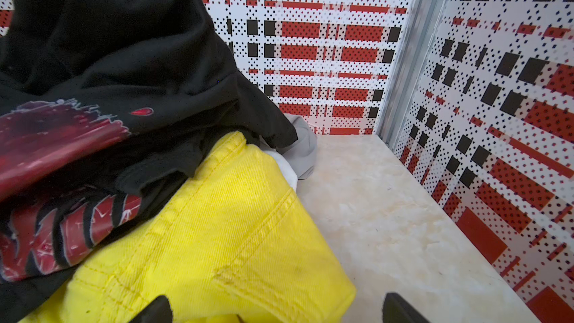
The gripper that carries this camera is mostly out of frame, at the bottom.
* **wrist image vertical delta from the gripper's centerline to the cloth near (98, 101):** 6.5 cm up
* **hand lateral shift for the cloth near (98, 101):** 10.5 cm left
* **side shift to align with the yellow garment near (233, 253):** 2.3 cm left
* **required lateral move for the grey garment near (299, 154):** right
* **the cloth near (98, 101) distance along gripper axis:** 7.8 cm
